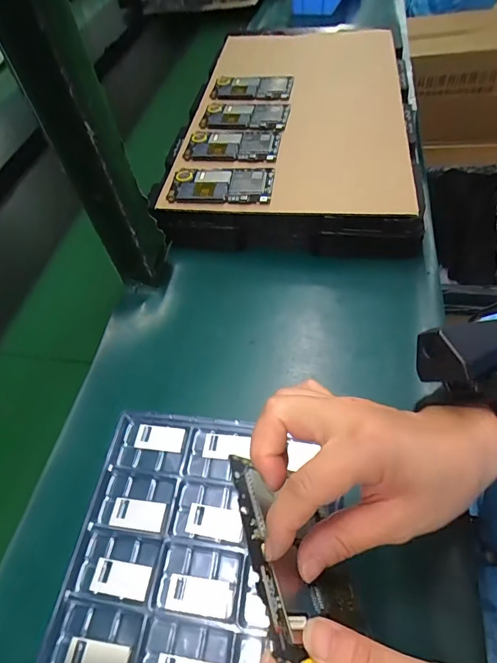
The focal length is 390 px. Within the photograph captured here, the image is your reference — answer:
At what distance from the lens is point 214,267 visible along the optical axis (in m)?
0.482

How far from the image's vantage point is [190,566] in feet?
0.980

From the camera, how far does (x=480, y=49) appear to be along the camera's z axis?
1164mm

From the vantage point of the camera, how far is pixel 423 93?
1.407 m

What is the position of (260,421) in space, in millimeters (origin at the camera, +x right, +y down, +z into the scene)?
(6, 46, 200)

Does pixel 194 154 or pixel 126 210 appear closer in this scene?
pixel 126 210

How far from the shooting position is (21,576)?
1.041 feet

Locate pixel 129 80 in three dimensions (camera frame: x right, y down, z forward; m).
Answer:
(-0.360, -0.761, 1.191)

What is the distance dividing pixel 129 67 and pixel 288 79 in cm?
78.4

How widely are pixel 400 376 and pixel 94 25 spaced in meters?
1.658

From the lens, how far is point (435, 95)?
142.6 cm

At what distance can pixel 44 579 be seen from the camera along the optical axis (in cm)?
32.2

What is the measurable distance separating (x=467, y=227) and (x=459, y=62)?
637mm

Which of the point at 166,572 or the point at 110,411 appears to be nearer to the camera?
the point at 166,572

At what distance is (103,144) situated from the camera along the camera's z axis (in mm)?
322

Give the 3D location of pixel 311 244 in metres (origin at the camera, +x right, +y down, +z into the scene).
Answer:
(0.076, -0.105, 0.473)

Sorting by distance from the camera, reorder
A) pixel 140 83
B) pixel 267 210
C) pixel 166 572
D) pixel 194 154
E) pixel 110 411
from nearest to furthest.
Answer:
pixel 166 572, pixel 110 411, pixel 267 210, pixel 194 154, pixel 140 83

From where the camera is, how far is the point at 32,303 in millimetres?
607

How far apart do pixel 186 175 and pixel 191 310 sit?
17.9 cm

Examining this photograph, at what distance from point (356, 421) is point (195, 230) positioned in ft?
1.164

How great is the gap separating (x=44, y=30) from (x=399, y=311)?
388 mm

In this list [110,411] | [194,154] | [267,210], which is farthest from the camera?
[194,154]

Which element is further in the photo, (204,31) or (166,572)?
(204,31)
